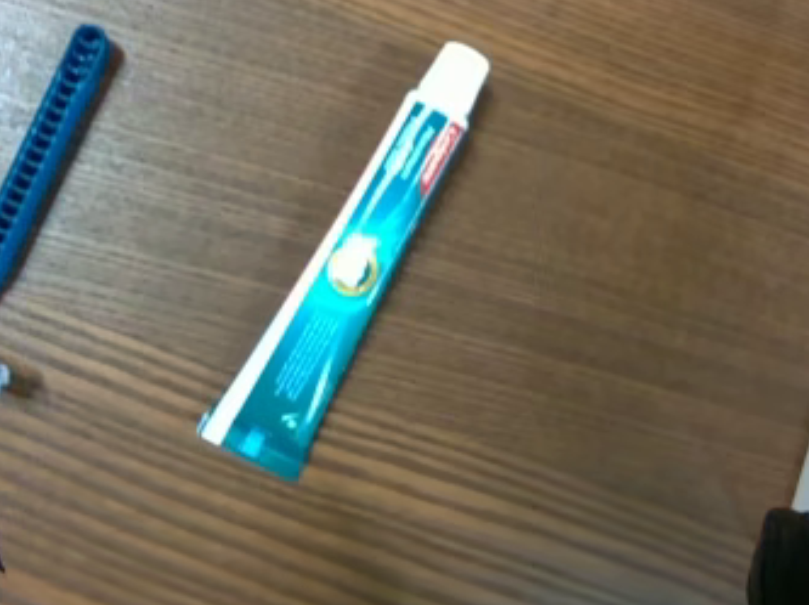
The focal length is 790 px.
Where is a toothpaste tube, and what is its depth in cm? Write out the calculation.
Position in the image: (261, 423)
Edges: (246, 454), (451, 44)
Size in pixels = sqrt((451 - 246)^2 + (454 - 44)^2) = 458 px
Real size: about 14.2 cm
Depth = focal length * real size / size in pixels = 790 * 14.2 / 458 = 24.5 cm
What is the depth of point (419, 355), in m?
0.257
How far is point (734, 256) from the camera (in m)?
0.271
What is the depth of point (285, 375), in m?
0.242
